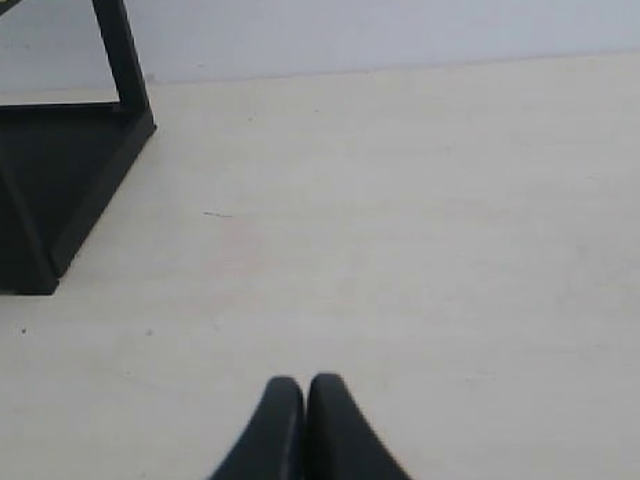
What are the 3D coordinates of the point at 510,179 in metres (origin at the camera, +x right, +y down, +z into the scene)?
(0.135, -0.043, 0.485)

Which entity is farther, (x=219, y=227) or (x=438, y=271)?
(x=219, y=227)

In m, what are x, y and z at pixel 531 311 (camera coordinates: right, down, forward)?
(0.116, 0.039, 0.376)

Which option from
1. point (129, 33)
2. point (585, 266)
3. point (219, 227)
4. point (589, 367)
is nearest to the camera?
point (589, 367)

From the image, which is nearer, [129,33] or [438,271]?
[438,271]

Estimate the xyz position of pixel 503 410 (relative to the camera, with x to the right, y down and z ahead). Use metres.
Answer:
(0.087, 0.080, 0.325)

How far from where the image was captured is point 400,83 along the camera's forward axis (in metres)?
0.63

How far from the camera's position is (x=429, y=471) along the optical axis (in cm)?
30.2

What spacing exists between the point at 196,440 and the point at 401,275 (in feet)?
0.51

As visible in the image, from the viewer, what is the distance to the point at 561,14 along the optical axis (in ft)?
2.02

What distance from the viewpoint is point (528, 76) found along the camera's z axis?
61.7cm

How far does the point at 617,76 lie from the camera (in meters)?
0.60

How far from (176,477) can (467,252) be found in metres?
0.22

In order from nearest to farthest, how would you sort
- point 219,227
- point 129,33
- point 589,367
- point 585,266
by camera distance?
1. point 589,367
2. point 585,266
3. point 219,227
4. point 129,33

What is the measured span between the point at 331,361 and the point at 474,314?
85 millimetres

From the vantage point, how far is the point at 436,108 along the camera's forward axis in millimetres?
584

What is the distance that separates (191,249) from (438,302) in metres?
0.17

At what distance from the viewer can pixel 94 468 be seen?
1.045ft

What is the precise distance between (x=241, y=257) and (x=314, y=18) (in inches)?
11.57

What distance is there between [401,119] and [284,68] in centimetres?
15.2

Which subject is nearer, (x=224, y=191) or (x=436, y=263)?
(x=436, y=263)

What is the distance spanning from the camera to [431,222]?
452 millimetres

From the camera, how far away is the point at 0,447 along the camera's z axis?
13.09 inches
